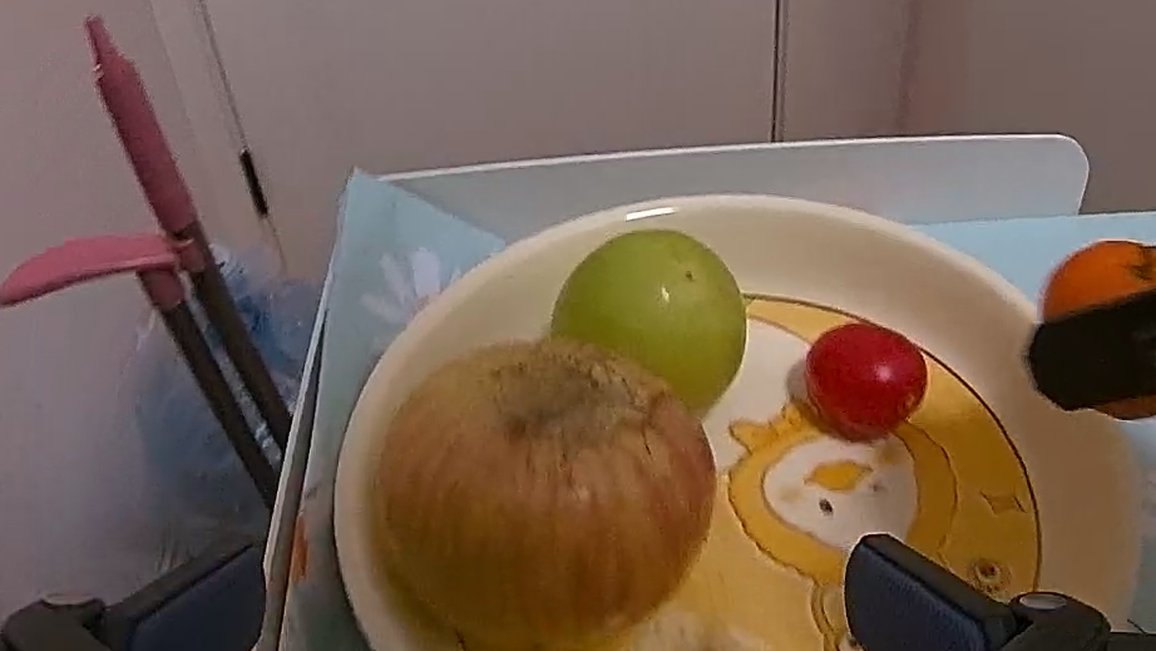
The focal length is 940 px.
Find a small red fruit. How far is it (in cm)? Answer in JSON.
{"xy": [861, 370], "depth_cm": 24.2}
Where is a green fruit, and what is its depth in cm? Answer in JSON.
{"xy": [652, 297], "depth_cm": 23.3}
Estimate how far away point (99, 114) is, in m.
0.98
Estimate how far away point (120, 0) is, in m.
1.01
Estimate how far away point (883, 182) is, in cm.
31.3
